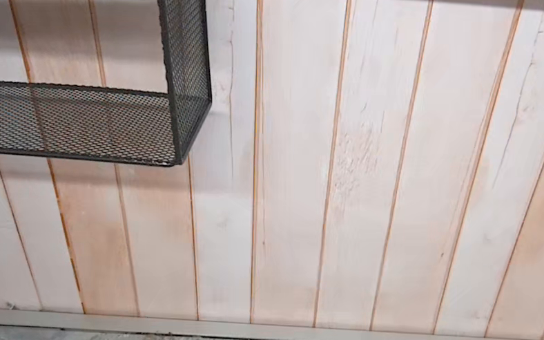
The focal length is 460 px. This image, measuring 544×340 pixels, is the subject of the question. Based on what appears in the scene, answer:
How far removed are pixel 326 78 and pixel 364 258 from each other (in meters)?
0.18

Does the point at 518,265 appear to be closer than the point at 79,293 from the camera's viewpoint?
Yes

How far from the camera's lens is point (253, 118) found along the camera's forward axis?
1.395 ft

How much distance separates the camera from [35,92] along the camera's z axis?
1.221ft

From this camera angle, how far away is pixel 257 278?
49.8 centimetres

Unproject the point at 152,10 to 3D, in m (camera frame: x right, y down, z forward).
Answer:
(-0.094, -0.116, 0.394)

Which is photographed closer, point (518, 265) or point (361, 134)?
point (361, 134)

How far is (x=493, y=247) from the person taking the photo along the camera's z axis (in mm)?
461

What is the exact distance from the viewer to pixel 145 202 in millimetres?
468

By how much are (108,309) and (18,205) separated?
0.14 meters

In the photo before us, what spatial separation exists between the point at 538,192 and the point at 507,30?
0.502 feet

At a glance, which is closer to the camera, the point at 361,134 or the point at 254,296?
the point at 361,134

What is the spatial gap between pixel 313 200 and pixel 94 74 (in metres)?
0.22

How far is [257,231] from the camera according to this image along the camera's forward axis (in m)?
0.47

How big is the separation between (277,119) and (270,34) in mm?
68

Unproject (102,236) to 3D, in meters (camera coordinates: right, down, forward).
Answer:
(-0.173, 0.067, 0.488)

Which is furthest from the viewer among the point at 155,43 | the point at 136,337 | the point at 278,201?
the point at 136,337

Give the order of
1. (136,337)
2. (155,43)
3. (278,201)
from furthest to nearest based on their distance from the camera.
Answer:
(136,337) → (278,201) → (155,43)

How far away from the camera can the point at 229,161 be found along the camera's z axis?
44.5 centimetres

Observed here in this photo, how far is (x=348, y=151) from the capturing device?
432 millimetres

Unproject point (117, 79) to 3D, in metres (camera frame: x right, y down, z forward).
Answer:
(-0.131, -0.069, 0.417)

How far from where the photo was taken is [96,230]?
19.09 inches

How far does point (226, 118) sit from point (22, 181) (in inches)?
8.24
